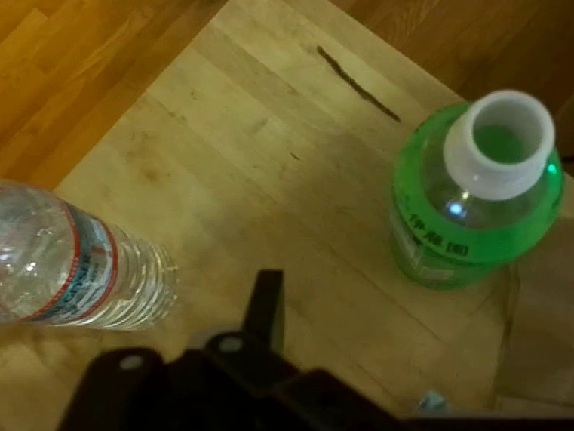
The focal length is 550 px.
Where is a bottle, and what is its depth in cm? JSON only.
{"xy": [1, 256], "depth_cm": 21.6}
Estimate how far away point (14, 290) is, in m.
0.22
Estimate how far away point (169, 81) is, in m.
0.41
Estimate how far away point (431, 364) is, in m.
0.35
